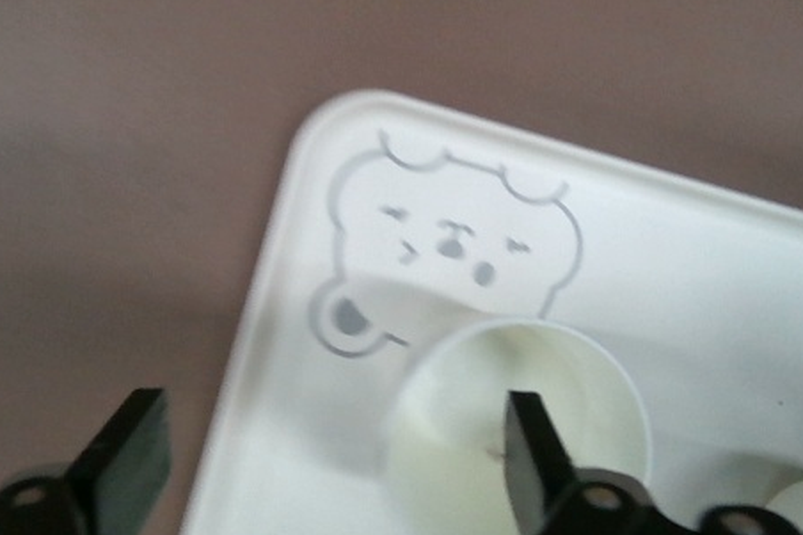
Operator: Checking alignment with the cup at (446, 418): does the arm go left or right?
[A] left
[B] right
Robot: B
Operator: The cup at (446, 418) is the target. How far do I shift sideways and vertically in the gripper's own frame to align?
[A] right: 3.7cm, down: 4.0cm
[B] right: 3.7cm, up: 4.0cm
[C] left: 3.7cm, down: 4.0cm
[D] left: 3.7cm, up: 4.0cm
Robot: A
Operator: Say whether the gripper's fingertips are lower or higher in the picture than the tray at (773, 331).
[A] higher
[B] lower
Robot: B
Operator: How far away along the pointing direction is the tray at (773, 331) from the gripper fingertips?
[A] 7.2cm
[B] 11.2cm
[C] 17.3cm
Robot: B
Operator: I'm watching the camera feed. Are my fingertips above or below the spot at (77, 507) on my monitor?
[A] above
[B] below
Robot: A
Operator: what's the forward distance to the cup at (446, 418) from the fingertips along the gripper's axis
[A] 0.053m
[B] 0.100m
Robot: B
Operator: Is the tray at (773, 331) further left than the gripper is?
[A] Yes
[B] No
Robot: B
